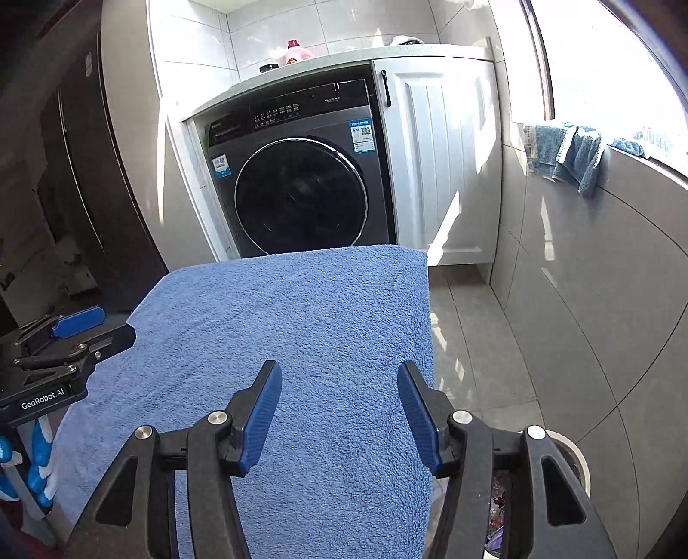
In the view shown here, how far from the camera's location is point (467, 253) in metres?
0.95

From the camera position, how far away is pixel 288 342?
1.051 feet

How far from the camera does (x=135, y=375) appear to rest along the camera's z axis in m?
0.32

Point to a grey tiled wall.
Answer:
(602,280)

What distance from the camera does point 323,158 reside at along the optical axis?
0.74m

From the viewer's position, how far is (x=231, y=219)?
94.8 cm

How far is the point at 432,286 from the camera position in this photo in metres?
1.09

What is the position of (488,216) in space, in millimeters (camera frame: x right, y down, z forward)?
(551, -307, 834)

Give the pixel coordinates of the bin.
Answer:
(576, 456)

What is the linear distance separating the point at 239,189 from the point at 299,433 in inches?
34.09

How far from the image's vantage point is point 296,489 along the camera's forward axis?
18.0 centimetres

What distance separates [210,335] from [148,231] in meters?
1.00

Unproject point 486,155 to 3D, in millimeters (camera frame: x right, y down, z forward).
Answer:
(495, -486, 692)

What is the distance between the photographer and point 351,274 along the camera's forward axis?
407 millimetres

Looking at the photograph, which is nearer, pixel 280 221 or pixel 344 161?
pixel 344 161

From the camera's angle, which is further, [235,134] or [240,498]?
[235,134]

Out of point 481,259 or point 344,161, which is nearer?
point 344,161

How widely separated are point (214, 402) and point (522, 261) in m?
0.89

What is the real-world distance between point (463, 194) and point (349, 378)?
819mm
